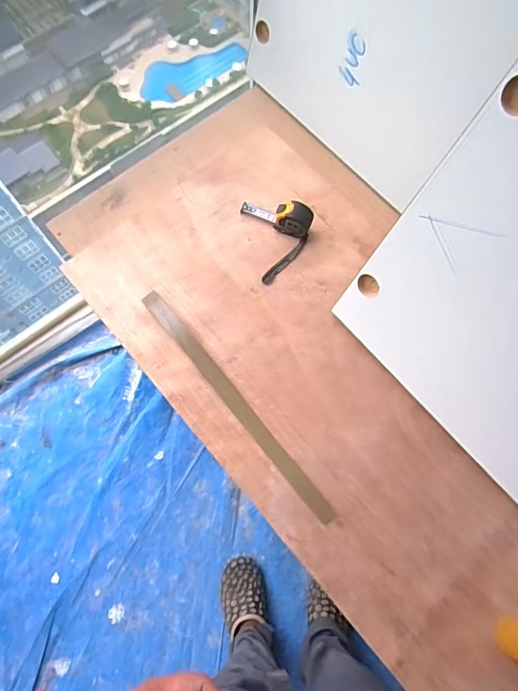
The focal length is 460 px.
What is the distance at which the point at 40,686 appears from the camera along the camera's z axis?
3.652 feet

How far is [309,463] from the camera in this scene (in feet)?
2.232

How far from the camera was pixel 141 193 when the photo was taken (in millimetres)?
807

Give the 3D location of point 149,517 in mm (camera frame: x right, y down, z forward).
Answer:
(-294, 464, 1236)

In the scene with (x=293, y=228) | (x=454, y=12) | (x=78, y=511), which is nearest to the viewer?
(x=454, y=12)

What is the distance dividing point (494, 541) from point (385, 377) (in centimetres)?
26.7

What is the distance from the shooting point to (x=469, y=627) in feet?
1.992

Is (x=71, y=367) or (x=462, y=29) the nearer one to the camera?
(x=462, y=29)

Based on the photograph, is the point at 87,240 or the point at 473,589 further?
the point at 87,240

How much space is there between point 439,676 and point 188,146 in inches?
35.42

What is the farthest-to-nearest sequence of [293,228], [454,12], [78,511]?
[78,511]
[293,228]
[454,12]

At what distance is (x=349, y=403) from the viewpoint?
0.705 metres

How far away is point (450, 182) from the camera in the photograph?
50.9 centimetres

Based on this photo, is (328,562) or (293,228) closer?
(328,562)

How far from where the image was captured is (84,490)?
4.095 feet

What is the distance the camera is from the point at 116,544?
121.2 cm

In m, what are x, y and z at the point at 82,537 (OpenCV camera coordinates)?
(-0.466, 0.505, 1.212)

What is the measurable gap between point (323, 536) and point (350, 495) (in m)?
0.068

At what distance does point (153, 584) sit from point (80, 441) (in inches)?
16.85

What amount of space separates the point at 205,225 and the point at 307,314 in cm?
23.6

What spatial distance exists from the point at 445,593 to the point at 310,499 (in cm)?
21.4

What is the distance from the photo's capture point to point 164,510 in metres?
1.241

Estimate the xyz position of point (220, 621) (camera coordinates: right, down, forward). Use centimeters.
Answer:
(-9.9, 70.0, 116.6)
